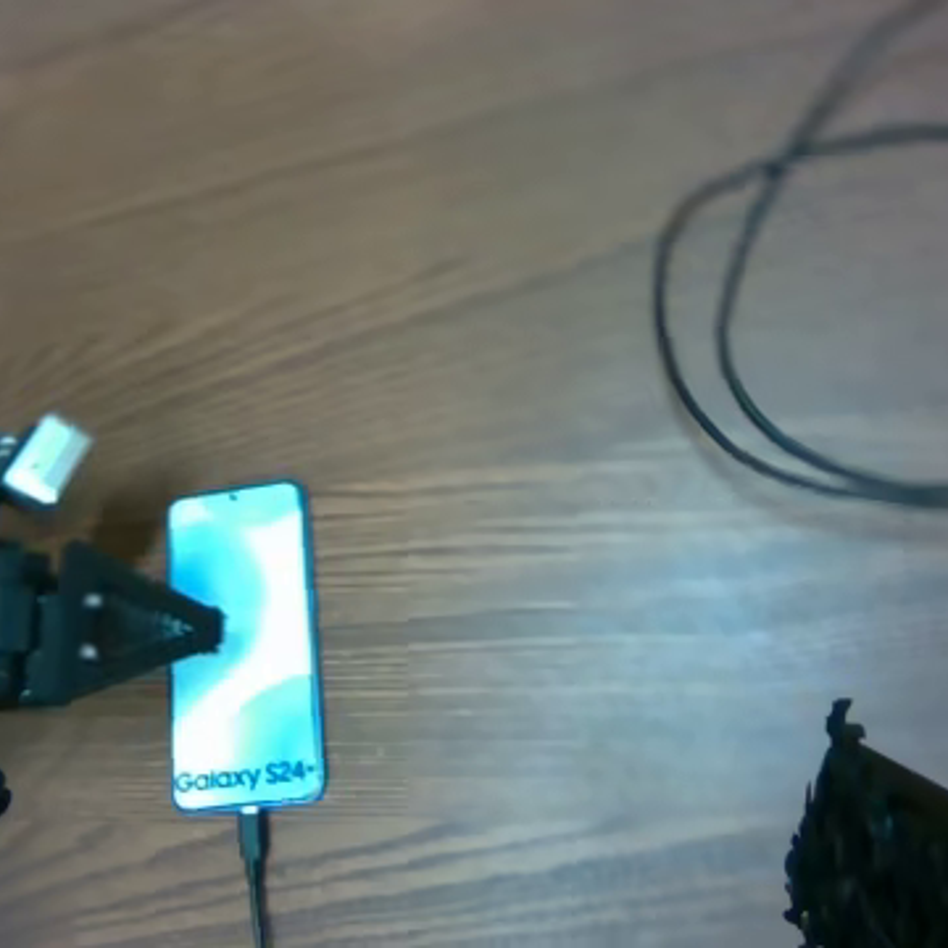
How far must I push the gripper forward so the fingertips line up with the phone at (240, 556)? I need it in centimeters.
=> Roughly 31.4 centimeters ahead of the tips.
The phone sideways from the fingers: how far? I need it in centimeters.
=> Around 8.5 centimeters left.
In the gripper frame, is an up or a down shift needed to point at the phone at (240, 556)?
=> It's down.
